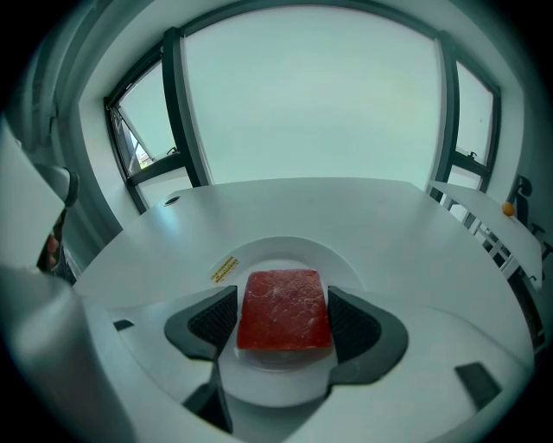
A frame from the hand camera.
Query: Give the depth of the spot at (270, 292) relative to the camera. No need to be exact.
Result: ~3 in
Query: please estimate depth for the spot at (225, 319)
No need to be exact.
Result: ~3 in
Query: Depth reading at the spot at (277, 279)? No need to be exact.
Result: ~3 in
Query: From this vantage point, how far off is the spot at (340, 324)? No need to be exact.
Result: ~2 in
